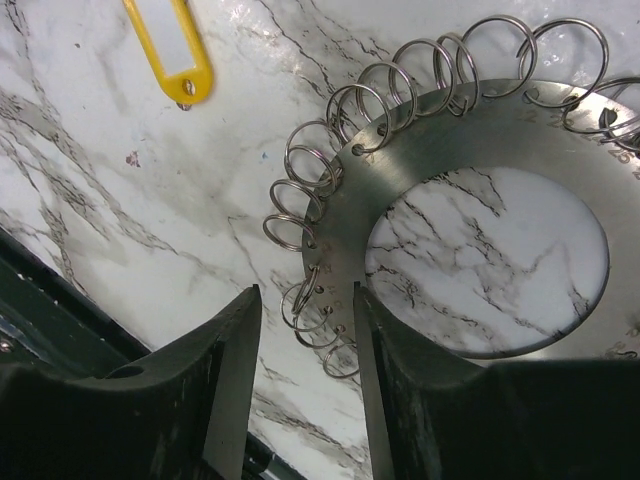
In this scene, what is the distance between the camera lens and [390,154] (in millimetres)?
139

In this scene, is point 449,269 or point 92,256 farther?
point 92,256

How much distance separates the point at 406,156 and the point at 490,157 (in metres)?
0.028

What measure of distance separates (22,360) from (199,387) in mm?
298

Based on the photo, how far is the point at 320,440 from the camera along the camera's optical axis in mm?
237

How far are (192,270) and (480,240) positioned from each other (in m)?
0.135

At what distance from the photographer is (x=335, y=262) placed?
16.7cm

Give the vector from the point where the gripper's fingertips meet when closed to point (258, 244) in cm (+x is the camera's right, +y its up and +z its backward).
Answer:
(-2.3, 1.9, -2.8)

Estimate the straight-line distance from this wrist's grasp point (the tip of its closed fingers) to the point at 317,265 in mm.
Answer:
24

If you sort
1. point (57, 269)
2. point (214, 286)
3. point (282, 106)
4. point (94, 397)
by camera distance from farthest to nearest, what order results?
1. point (57, 269)
2. point (214, 286)
3. point (282, 106)
4. point (94, 397)

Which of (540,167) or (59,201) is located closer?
(540,167)

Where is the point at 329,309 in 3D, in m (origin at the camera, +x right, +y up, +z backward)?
(0.003, -0.031, -0.180)

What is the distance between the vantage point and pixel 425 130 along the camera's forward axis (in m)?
0.131

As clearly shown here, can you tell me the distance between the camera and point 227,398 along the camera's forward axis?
91mm

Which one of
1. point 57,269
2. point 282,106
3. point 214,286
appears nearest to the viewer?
point 282,106

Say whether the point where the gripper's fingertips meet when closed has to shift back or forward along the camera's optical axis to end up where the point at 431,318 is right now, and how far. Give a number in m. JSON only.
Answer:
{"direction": "forward", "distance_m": 0.021}

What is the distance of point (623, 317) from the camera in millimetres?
144

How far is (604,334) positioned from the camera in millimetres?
150

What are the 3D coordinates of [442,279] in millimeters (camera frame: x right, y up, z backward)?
(49, -15, -159)

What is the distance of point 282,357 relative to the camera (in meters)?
0.209

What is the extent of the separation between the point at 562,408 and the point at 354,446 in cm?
22.6

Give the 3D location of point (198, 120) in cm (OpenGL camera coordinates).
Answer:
(-4.9, 4.8, -15.5)

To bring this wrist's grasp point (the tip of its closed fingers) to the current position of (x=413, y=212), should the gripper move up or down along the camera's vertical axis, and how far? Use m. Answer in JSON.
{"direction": "up", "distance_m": 0.031}

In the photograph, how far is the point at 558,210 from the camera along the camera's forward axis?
133 millimetres

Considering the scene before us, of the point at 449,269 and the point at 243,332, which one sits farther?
the point at 449,269

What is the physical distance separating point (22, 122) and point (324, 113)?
14.8cm
